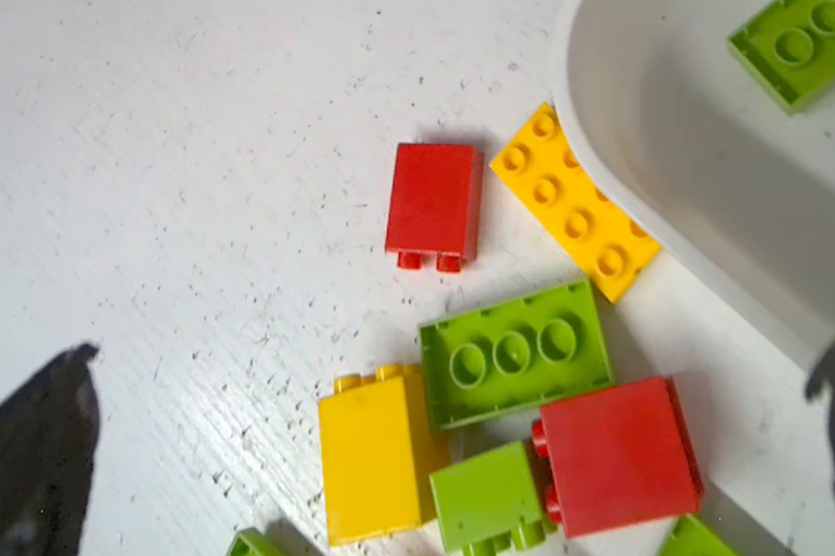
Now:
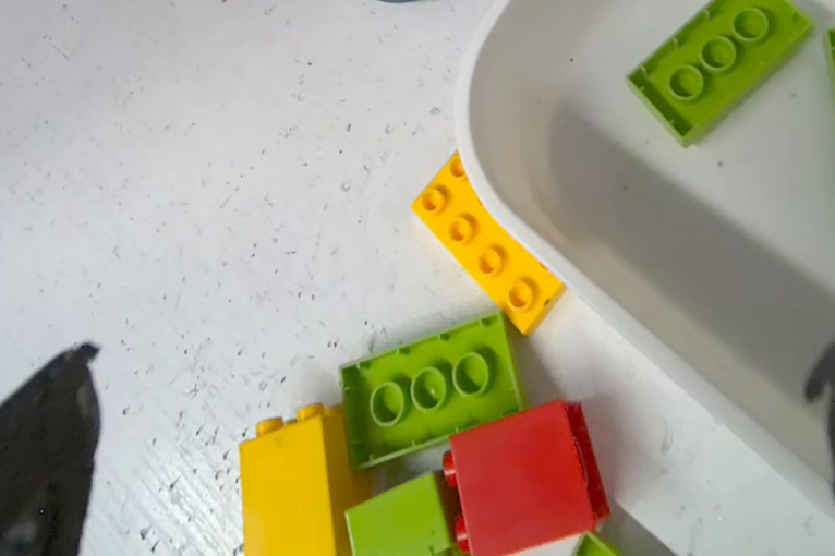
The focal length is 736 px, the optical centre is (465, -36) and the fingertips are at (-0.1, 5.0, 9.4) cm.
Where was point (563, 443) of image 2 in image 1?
[662, 420]
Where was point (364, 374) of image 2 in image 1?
[442, 334]
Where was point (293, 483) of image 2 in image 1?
[375, 443]
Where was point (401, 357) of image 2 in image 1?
[481, 318]
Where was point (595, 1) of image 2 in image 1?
out of view
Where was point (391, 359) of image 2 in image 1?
[470, 320]
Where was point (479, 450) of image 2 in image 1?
[570, 421]
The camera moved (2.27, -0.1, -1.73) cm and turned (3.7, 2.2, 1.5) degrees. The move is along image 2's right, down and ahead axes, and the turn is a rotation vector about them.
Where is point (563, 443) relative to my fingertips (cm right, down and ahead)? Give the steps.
In image 1: (662, 420)
Lens distortion: small
Without the rotation = (662, 420) rotated by (-3.7, -2.2, -1.5) degrees = (653, 478)
Shift in x = 653 - 563 = 90 px
Pixels from centre = 653 - 465 = 188 px
Depth = (focal length * move right - pixels from centre * move ahead) / shift = (736 * 2.27 - 188 * (-1.73)) / 90 = (1670.72 - (-325.24)) / 90 = 1995.96 / 90 = 22.2 cm
Right of the camera ~ 2.9 cm
Down from the camera ~ 13.5 cm
From the fingertips = (right, down, depth) - fingertips = (2.9, 13.5, 22.2) - (-0.1, 5.0, 9.4) = (3.0, 8.5, 12.8) cm
Between the fingers? no
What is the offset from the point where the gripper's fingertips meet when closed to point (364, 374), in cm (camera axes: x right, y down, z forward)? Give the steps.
In image 1: (442, 334)
Lens distortion: small
Without the rotation = (442, 334) rotated by (-3.7, -2.2, -1.5) degrees = (423, 397)
Shift in x = 423 - 364 = 59 px
Pixels from centre = 423 - 465 = -42 px
Depth = (focal length * move right - pixels from centre * move ahead) / shift = (736 * 2.27 - (-42) * (-1.73)) / 59 = (1670.72 - 72.66) / 59 = 1598.06 / 59 = 27.1 cm
Right of the camera ~ -3.7 cm
Down from the camera ~ 14.2 cm
From the fingertips = (right, down, depth) - fingertips = (-3.7, 14.2, 27.1) - (-0.1, 5.0, 9.4) = (-3.6, 9.2, 17.7) cm
Between the fingers? no
